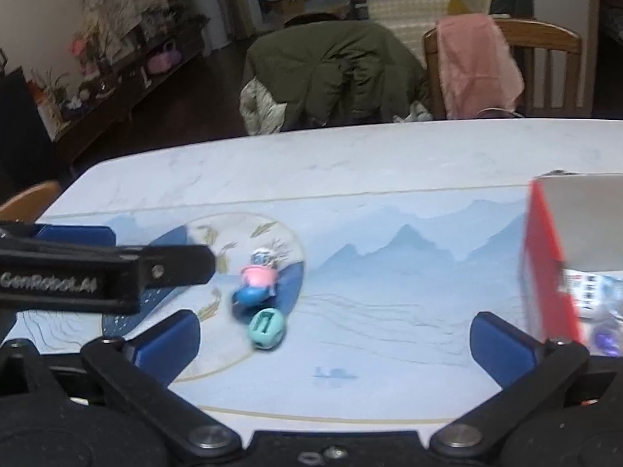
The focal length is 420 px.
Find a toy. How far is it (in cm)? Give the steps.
Location: (268, 324)
Endpoints: (248, 329), (285, 329)
Size in the image = 285 - 248 = 37 px
Physical size ≈ 3.3 cm
Distance = focal length × physical size / size in the image = 420 × 3.3 / 37 = 37.5 cm
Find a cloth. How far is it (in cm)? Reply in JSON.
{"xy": [479, 72], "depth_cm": 106.7}
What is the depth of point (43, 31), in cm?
235.0
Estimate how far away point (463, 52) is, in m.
1.04
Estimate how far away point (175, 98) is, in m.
3.50
